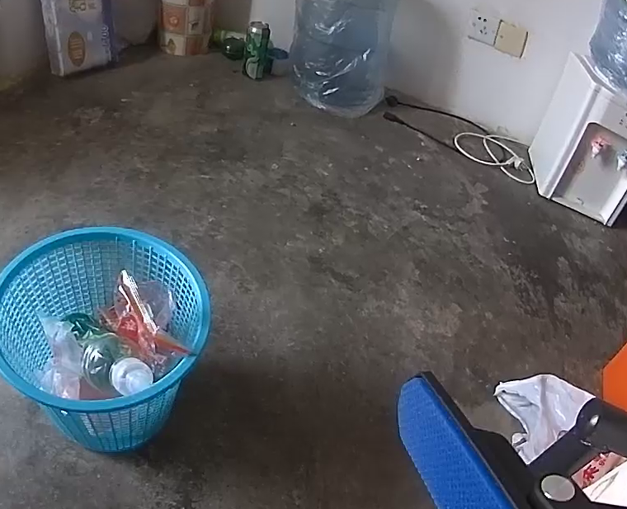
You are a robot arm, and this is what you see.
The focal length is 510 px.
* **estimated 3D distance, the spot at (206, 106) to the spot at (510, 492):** 1.29 m
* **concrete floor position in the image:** (321, 228)
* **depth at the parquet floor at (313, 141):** Parquet floor not found
